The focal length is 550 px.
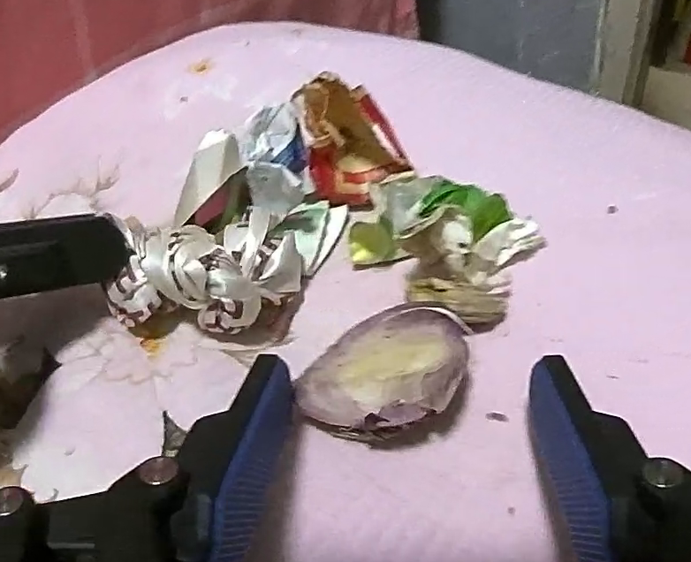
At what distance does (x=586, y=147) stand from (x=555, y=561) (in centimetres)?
16.0

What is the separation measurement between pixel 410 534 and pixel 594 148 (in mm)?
165

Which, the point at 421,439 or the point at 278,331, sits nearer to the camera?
the point at 421,439

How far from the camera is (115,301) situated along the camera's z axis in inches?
5.95

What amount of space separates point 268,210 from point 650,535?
0.464 ft

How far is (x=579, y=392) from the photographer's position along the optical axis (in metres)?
0.098

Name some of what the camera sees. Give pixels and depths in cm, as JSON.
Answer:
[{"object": "small dried scrap", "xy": [466, 296], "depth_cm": 14.6}, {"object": "green-white wrapper", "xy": [453, 221], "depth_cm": 14.9}, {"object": "crumpled white patterned wrapper", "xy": [206, 278], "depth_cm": 14.1}, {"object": "red-brown packet", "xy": [352, 141], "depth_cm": 18.0}, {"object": "purple onion peel", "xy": [387, 375], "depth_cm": 12.3}]

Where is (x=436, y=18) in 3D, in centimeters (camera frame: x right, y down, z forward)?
(11.3, -34.0, 64.0)

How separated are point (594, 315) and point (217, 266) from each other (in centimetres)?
10.7

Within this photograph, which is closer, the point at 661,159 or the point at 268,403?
the point at 268,403

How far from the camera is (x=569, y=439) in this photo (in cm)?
9.0

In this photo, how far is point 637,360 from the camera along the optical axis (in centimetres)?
13.2

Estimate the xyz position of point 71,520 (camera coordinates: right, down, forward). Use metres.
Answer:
(-0.045, 0.039, 0.073)

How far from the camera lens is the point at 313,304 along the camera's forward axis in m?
0.161

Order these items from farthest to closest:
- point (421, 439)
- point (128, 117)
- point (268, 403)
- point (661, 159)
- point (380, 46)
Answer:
1. point (380, 46)
2. point (128, 117)
3. point (661, 159)
4. point (421, 439)
5. point (268, 403)

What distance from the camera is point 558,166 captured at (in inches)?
7.55

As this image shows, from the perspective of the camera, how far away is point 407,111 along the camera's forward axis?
22.4cm

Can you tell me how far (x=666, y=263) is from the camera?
15.3 centimetres
